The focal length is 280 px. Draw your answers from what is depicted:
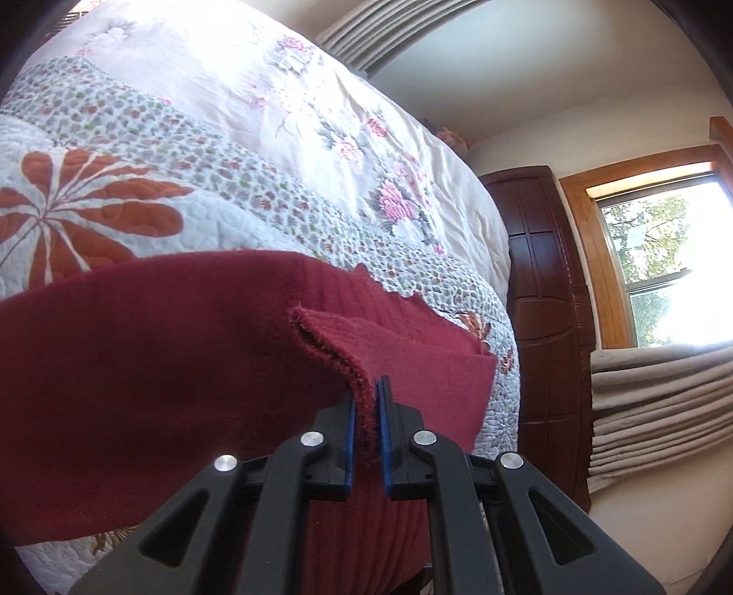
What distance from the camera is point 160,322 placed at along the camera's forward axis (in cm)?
14.0

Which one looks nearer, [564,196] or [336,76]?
[336,76]

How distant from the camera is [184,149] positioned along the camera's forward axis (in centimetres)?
21.5

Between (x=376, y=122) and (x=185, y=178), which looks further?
(x=376, y=122)

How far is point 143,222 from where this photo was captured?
0.141m

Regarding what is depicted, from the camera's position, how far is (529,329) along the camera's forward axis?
1.112m

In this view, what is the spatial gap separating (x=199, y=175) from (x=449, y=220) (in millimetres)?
857

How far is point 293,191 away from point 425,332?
9.83 inches

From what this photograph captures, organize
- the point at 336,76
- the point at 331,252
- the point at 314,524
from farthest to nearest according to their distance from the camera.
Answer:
the point at 336,76 > the point at 331,252 > the point at 314,524

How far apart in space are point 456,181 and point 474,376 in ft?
2.893

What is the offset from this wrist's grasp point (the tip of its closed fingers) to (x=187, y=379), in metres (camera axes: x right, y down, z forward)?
(-0.111, 0.008, 0.015)

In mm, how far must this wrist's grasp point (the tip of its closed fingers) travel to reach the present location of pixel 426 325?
264

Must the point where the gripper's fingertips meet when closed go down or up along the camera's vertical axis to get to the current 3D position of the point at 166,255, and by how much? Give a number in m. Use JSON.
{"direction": "up", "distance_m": 0.072}

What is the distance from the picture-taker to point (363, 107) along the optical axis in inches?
29.56

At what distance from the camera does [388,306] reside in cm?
33.8

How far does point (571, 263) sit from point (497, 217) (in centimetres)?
44.8

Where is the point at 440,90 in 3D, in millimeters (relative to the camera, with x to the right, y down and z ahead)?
(460, -1376, 1308)

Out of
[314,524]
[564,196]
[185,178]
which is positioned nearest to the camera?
[314,524]

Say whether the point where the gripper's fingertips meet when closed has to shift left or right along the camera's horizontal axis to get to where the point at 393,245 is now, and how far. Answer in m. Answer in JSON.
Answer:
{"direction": "right", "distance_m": 0.052}

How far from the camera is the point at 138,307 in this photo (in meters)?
0.131

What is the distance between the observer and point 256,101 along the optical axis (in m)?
0.481

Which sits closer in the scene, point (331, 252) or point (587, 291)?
point (331, 252)

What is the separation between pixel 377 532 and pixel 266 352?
0.206 meters

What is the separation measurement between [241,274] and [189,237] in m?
0.050

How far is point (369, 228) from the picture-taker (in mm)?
504

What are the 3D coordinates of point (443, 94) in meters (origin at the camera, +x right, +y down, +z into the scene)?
(0.483, -1.369, 1.339)

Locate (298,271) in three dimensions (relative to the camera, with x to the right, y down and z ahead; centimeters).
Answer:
(-5.6, -3.3, 22.7)
